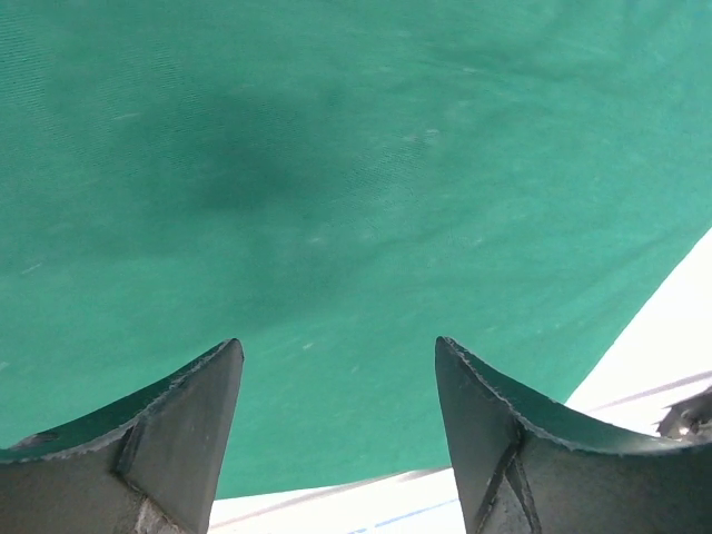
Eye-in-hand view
Q1. Looking at this frame, how far are the fingertips from the dark green cloth at (335, 167)? No need to be exact.
A1. 7 cm

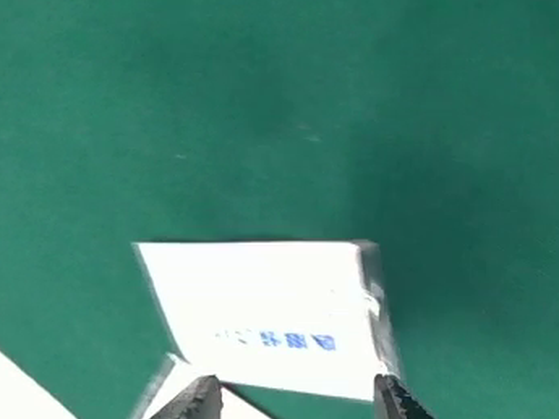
Q2. Looking at this frame, how far are the fingertips from the packets at (266, 313)? No need to be exact.
A2. 3 cm

